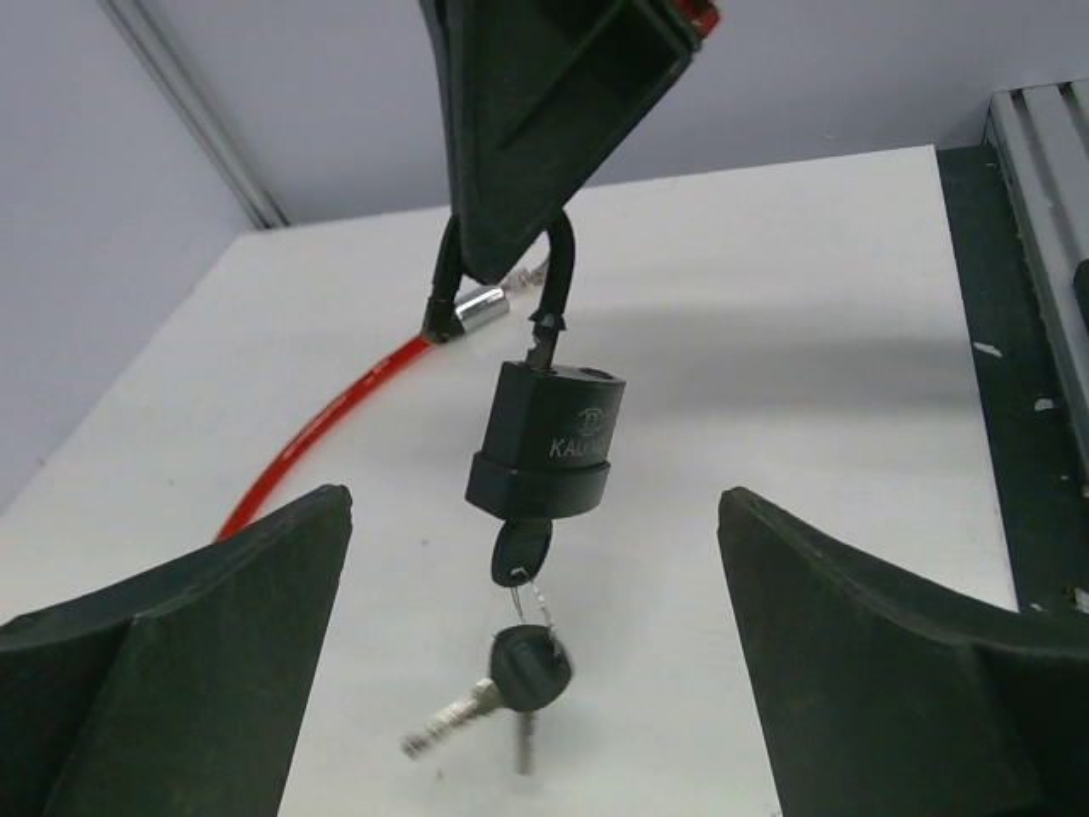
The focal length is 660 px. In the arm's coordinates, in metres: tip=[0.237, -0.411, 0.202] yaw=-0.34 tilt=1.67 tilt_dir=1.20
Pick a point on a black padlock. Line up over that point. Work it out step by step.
Black padlock: pixel (545, 436)
Going straight down, the gripper lands at: (662, 767)
Offset right in the picture ≈ -0.003 m
Offset up in the picture ≈ 0.045 m
Picture right, in the arm's axes = (cos(yaw), sin(yaw)) = (cos(-0.34), sin(-0.34)) = (0.943, -0.333)
Picture up, in the arm's axes = (-sin(yaw), cos(yaw)) = (0.333, 0.943)
Move = offset right × picture right + offset up × picture up = -0.003 × (0.943, -0.333) + 0.045 × (0.333, 0.943) = (0.012, 0.043) m
New position = tip + move = (0.237, -0.411) + (0.012, 0.043) = (0.249, -0.368) m
Distance to move = √(0.012² + 0.043²) = 0.045 m
Lined up already (within 0.02 m)? 0.045 ≥ 0.02, so no
